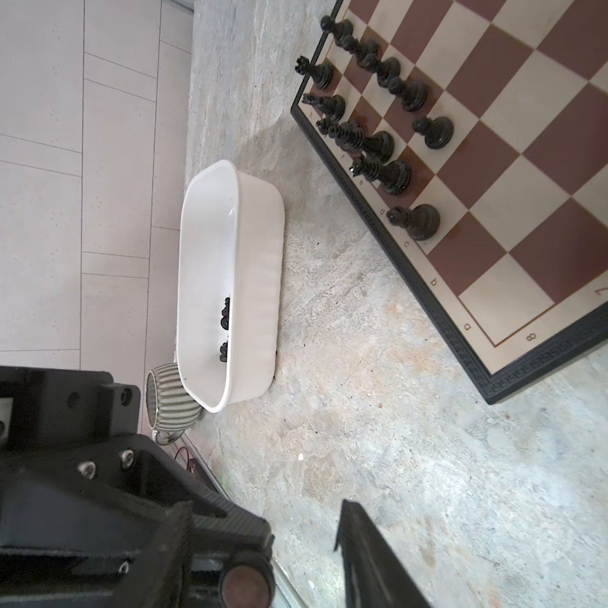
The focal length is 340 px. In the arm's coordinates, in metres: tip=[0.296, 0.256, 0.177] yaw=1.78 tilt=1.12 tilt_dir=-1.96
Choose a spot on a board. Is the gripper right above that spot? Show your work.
Board: at (595, 184)
Where the gripper would land: (528, 442)
Gap right in the picture ~ 0.037 m
Gap up in the picture ~ 0.110 m
Picture right, in the arm's axes = (cos(yaw), sin(yaw)) = (cos(1.78), sin(1.78)) = (-0.208, 0.978)
Picture up, in the arm's axes = (-sin(yaw), cos(yaw)) = (-0.978, -0.208)
Move = gap right * picture right + gap up * picture up = 0.037 * (-0.208, 0.978) + 0.110 * (-0.978, -0.208) = (-0.115, 0.013) m
Goal = tip + move = (0.296, 0.256) + (-0.115, 0.013) = (0.181, 0.269) m
Distance to move = sqrt((-0.115)**2 + 0.013**2) = 0.116 m
Lined up (within 0.02 m)? 0.116 >= 0.02, so no
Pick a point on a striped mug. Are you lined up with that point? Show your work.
Striped mug: at (173, 408)
Where the gripper would land: (528, 442)
Gap right in the picture ~ -0.436 m
Gap up in the picture ~ -0.035 m (measured parallel to the ground, though from here the point appears above the landing spot)
Picture right, in the arm's axes = (cos(yaw), sin(yaw)) = (cos(1.78), sin(1.78)) = (-0.208, 0.978)
Picture up, in the arm's axes = (-sin(yaw), cos(yaw)) = (-0.978, -0.208)
Move = gap right * picture right + gap up * picture up = -0.436 * (-0.208, 0.978) + (-0.035) * (-0.978, -0.208) = (0.125, -0.419) m
Goal = tip + move = (0.296, 0.256) + (0.125, -0.419) = (0.421, -0.163) m
Distance to move = sqrt(0.125**2 + (-0.419)**2) = 0.437 m
Lined up (within 0.02 m)? 0.437 >= 0.02, so no
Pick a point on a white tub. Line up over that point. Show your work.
White tub: at (250, 233)
Where the gripper would land: (528, 442)
Gap right in the picture ~ -0.196 m
Gap up in the picture ~ 0.149 m
Picture right, in the arm's axes = (cos(yaw), sin(yaw)) = (cos(1.78), sin(1.78)) = (-0.208, 0.978)
Picture up, in the arm's axes = (-sin(yaw), cos(yaw)) = (-0.978, -0.208)
Move = gap right * picture right + gap up * picture up = -0.196 * (-0.208, 0.978) + 0.149 * (-0.978, -0.208) = (-0.105, -0.223) m
Goal = tip + move = (0.296, 0.256) + (-0.105, -0.223) = (0.191, 0.033) m
Distance to move = sqrt((-0.105)**2 + (-0.223)**2) = 0.246 m
Lined up to begin with (within 0.02 m)? 0.246 >= 0.02, so no
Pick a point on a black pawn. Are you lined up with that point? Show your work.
Black pawn: at (419, 220)
Where the gripper would land: (528, 442)
Gap right in the picture ~ -0.038 m
Gap up in the picture ~ 0.118 m
Picture right, in the arm's axes = (cos(yaw), sin(yaw)) = (cos(1.78), sin(1.78)) = (-0.208, 0.978)
Picture up, in the arm's axes = (-sin(yaw), cos(yaw)) = (-0.978, -0.208)
Move = gap right * picture right + gap up * picture up = -0.038 * (-0.208, 0.978) + 0.118 * (-0.978, -0.208) = (-0.107, -0.062) m
Goal = tip + move = (0.296, 0.256) + (-0.107, -0.062) = (0.189, 0.194) m
Distance to move = sqrt((-0.107)**2 + (-0.062)**2) = 0.124 m
Lined up (within 0.02 m)? 0.124 >= 0.02, so no
